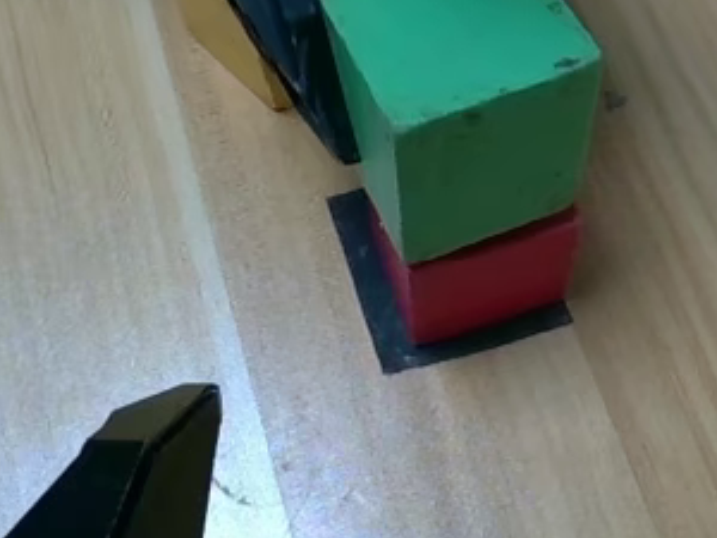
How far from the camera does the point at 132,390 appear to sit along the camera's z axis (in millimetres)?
241

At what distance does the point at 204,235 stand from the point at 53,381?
55 mm

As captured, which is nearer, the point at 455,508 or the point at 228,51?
the point at 455,508

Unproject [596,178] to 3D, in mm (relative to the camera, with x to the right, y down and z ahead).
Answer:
(65, -24, 259)

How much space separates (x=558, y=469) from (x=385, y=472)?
0.041 meters

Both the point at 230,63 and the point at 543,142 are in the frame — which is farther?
the point at 230,63

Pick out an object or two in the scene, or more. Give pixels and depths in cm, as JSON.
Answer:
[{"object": "red block", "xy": [481, 271], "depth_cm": 21.5}, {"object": "green block", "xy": [457, 56], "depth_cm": 17.7}]

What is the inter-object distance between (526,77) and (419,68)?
0.020 m

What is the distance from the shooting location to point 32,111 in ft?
0.941

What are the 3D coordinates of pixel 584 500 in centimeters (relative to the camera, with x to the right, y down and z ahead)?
(5.3, 5.5, 21.5)

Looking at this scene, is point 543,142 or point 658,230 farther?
point 658,230

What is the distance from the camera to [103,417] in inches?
9.37

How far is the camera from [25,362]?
24.7 cm

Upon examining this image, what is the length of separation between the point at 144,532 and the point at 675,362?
169 mm

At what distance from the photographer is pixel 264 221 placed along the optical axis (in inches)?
10.29

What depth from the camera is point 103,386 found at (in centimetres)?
24.2

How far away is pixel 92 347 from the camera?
24.8 cm

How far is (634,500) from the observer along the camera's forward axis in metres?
0.214
